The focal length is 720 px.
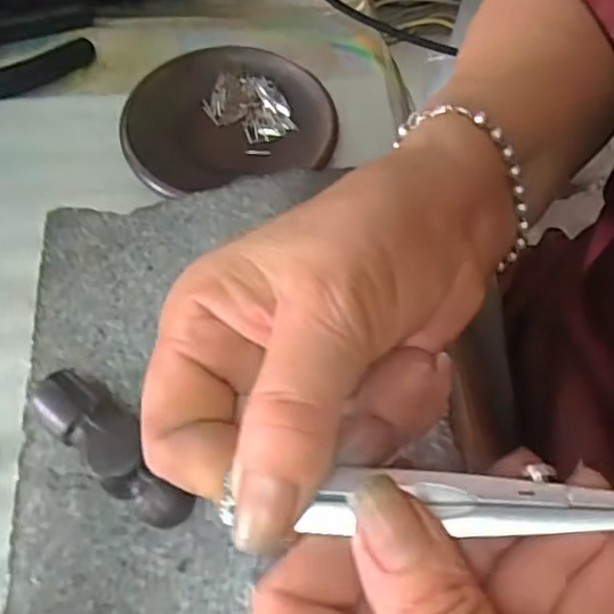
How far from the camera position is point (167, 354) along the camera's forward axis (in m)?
0.191

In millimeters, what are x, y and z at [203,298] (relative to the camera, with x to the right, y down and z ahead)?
(-27, -3, 192)

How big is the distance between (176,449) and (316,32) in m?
0.349

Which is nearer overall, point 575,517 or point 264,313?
point 575,517

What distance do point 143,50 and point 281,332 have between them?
32.4 cm

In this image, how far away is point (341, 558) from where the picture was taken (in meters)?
0.171

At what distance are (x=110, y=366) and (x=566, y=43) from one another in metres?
0.218

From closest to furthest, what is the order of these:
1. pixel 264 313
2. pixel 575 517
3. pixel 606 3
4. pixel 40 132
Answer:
pixel 575 517 → pixel 264 313 → pixel 606 3 → pixel 40 132

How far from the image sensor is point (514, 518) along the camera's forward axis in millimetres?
169

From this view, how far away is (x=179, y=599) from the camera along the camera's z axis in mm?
239

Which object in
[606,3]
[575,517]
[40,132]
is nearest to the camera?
[575,517]

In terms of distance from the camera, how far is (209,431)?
0.622 feet

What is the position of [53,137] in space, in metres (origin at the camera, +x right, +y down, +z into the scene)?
(-0.138, -0.094, 0.394)

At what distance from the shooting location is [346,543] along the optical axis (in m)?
0.172

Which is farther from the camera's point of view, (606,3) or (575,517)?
(606,3)

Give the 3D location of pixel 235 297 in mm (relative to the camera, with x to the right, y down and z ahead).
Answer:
(-18, -4, 191)

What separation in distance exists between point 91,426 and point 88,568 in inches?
1.68

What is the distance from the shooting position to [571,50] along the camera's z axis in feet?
0.902

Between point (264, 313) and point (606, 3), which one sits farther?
point (606, 3)

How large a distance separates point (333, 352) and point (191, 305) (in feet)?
0.145

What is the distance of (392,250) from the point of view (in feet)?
0.596

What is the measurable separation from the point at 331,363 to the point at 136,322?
0.134 meters

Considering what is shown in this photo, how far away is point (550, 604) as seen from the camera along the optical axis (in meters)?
0.172
